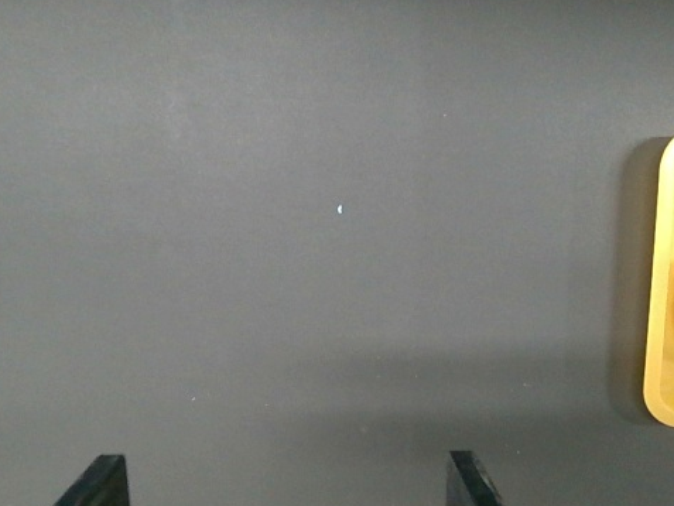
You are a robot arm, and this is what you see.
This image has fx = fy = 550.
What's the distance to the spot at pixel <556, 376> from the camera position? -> 503 mm.
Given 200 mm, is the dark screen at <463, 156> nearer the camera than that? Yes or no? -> I don't see the dark screen anywhere in the frame.
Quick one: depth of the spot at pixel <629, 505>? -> 512 mm.
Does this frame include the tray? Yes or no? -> Yes.
